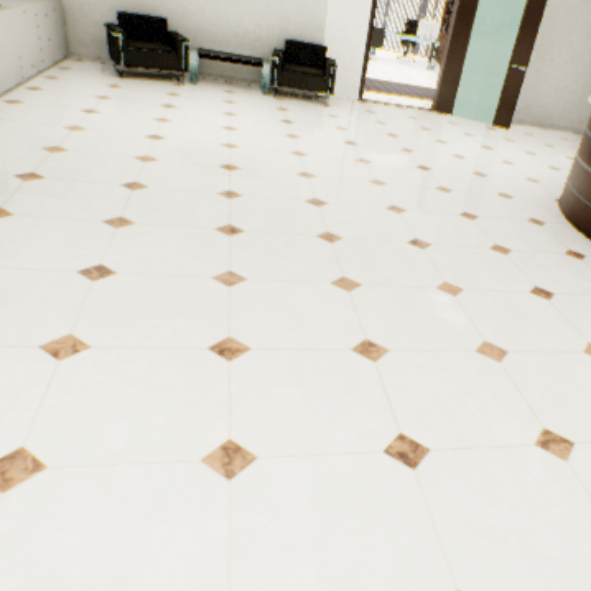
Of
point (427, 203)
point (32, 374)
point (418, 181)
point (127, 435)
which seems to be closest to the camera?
point (127, 435)

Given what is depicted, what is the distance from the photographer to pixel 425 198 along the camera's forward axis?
17.4 ft

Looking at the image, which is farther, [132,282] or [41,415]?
[132,282]

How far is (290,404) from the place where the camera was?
244 cm

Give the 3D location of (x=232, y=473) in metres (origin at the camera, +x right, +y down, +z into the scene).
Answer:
(-0.23, 0.70, 2.07)

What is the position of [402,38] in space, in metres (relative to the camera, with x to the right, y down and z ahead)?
(3.30, -7.60, 15.85)

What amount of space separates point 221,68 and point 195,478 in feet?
27.9

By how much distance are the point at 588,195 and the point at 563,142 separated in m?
4.96

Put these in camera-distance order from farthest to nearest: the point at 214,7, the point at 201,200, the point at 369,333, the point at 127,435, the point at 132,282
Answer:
the point at 214,7, the point at 201,200, the point at 132,282, the point at 369,333, the point at 127,435

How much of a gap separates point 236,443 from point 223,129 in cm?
511

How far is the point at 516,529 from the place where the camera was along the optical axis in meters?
1.90

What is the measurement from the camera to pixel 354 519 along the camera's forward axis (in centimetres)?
191

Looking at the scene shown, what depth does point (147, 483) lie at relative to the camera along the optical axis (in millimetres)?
2012

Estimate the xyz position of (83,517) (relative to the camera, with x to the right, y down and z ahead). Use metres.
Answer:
(-0.70, 0.76, 1.87)

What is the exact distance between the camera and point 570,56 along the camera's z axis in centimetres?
948

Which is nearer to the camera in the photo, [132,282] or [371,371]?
[371,371]

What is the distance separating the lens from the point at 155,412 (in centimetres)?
234

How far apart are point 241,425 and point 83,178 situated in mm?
3117

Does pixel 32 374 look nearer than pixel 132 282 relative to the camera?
Yes

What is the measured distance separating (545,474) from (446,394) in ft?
2.03

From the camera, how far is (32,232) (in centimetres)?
369

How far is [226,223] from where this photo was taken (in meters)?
4.18

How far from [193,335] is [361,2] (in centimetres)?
799
